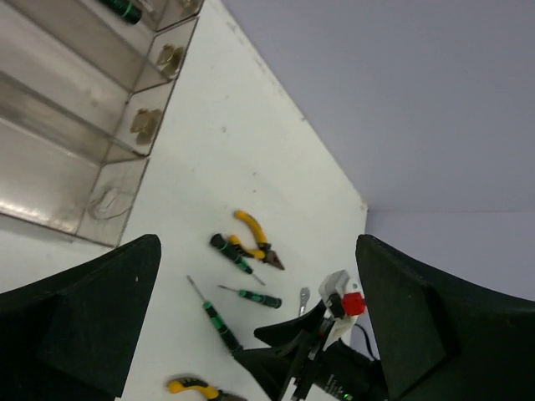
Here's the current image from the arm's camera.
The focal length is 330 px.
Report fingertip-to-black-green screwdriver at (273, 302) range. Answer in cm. 39 cm
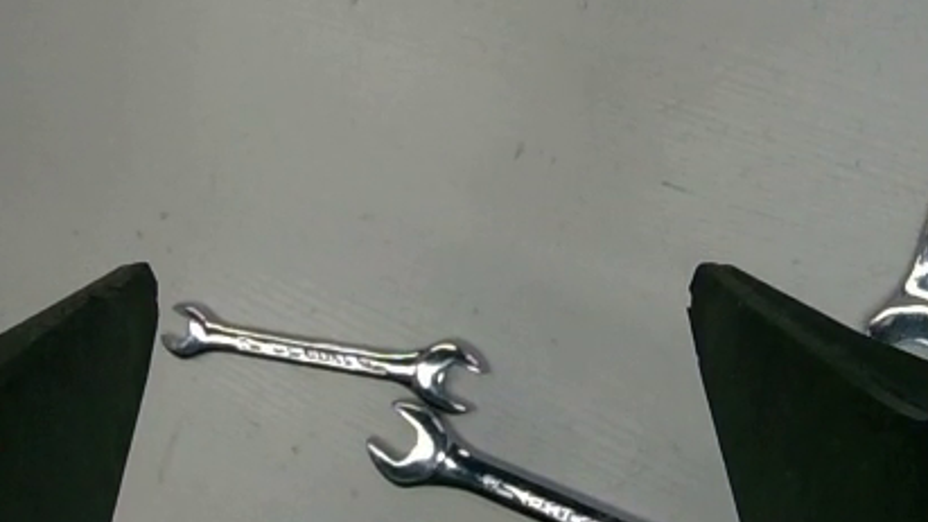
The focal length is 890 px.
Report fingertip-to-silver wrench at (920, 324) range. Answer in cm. 24 cm
